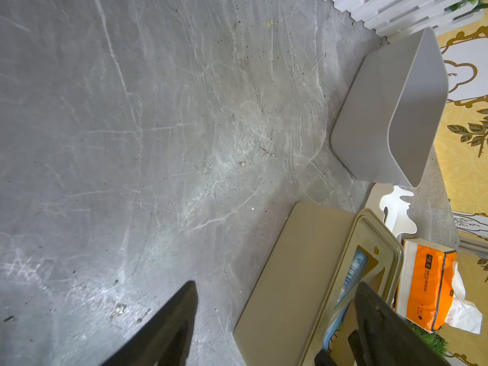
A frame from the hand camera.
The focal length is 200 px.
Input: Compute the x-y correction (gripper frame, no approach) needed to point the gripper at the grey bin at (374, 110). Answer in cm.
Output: You'd move 13cm right and 4cm up.
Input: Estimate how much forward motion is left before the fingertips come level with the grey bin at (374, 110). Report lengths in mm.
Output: Close to 200mm.
